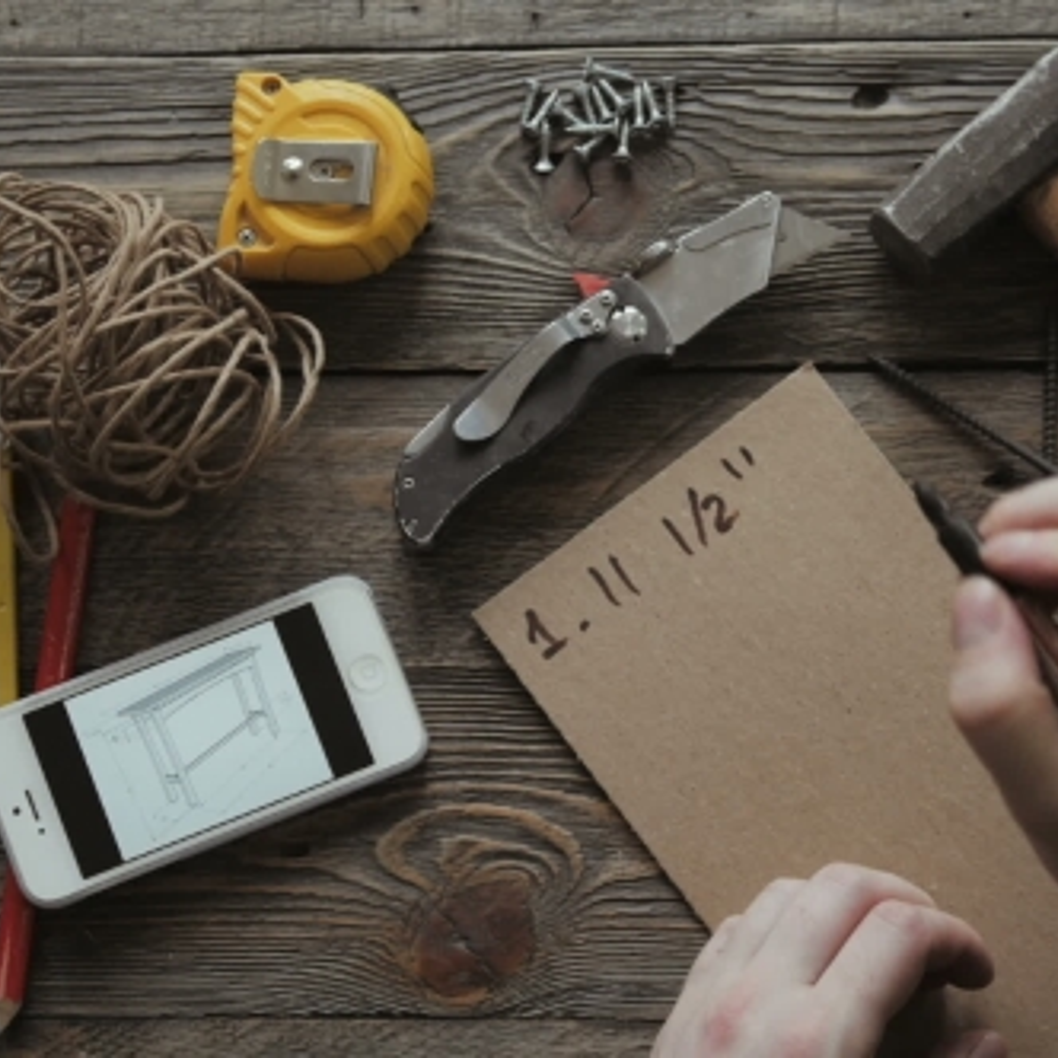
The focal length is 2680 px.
The folding pocket knife located at (597, 352): how long? Around 0.143 meters
Please determine how far apart the folding pocket knife located at (597, 352) and the tan twine located at (109, 348) are. Around 0.141 meters
Please give distance of the red pencil located at (43, 680) from the white smartphone located at (199, 740). Around 0.050 meters
What's the camera's distance to the tan twine located at (109, 348)? Around 0.755 meters
